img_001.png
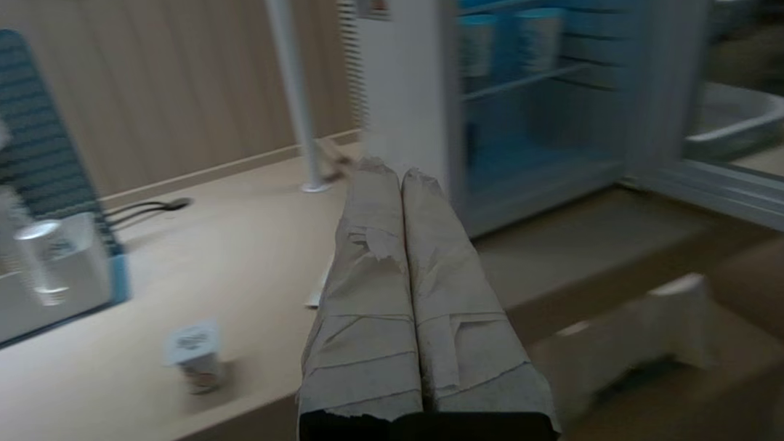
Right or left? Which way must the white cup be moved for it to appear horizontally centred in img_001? Left.
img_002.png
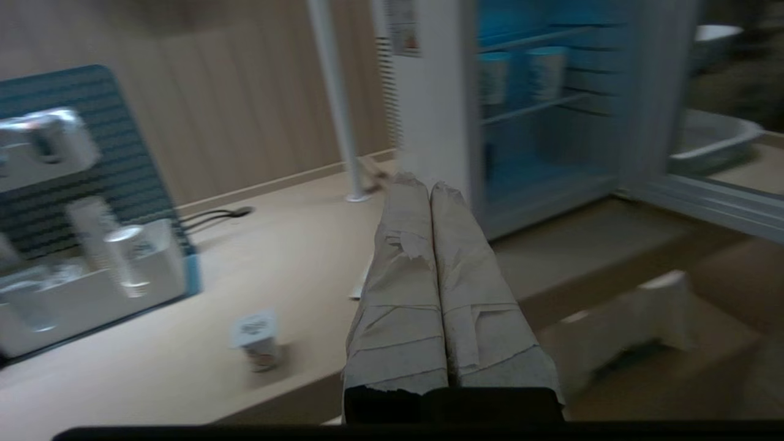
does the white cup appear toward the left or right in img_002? Right.
